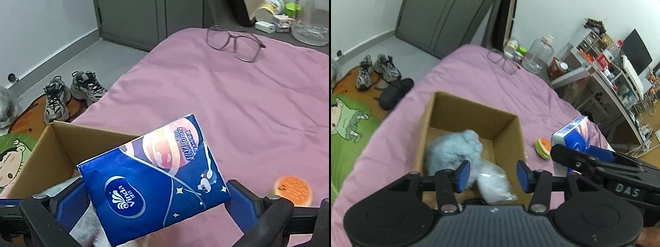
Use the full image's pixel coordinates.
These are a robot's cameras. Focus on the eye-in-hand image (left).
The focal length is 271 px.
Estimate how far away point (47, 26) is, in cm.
132.5
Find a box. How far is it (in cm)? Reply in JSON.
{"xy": [63, 147], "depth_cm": 33.7}
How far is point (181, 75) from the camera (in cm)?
50.0
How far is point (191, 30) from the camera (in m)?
0.64
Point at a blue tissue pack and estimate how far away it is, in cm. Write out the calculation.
Pixel: (155, 179)
Edges: (94, 208), (212, 155)
Apparent size = √((212 − 94)² + (208 − 155)²) = 129 px
True size ≈ 6.3 cm
Distance from the camera = focal length × true size ÷ apparent size = 271 × 6.3 ÷ 129 = 13.2 cm
